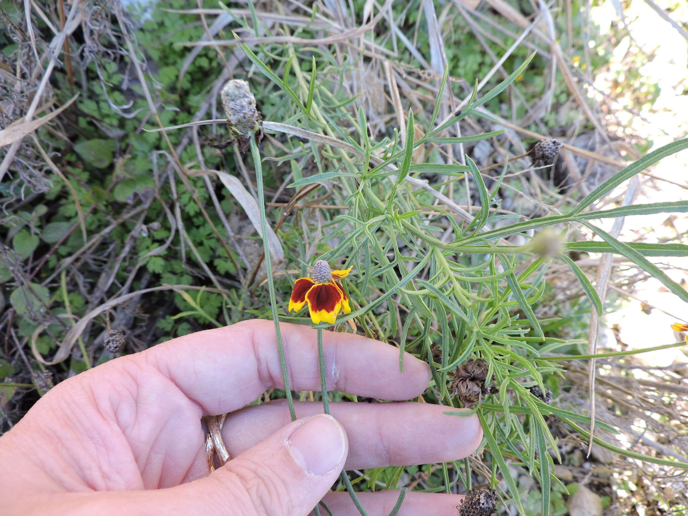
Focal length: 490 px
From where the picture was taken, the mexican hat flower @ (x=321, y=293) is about 13.9 centimeters away.
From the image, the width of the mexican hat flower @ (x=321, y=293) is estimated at 1.7 centimeters.
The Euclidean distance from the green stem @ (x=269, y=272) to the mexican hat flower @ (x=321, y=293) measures 1.9 centimeters.
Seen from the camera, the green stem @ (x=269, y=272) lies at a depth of 12.7 centimeters.
